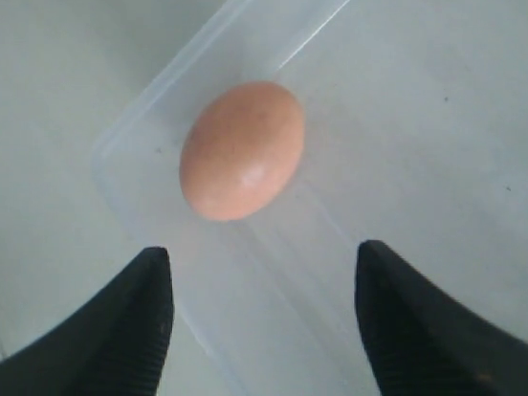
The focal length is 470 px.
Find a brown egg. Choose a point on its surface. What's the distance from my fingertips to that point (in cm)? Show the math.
Where the fingertips would meet: pixel (262, 279), depth ≈ 12.0 cm
Brown egg: pixel (242, 149), depth ≈ 16.5 cm
Ahead = object depth - fingertip depth = 16.5 - 12.0 = 4.5 cm
Right of the fingertips ≈ -0.7 cm
Down from the fingertips ≈ -3.3 cm
Distance = √(ahead² + right² + down²) = √(4.5² + (-0.7)² + (-3.3)²) = 5.6 cm
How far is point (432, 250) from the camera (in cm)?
18.4
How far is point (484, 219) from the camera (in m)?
0.178
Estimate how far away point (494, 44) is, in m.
0.178
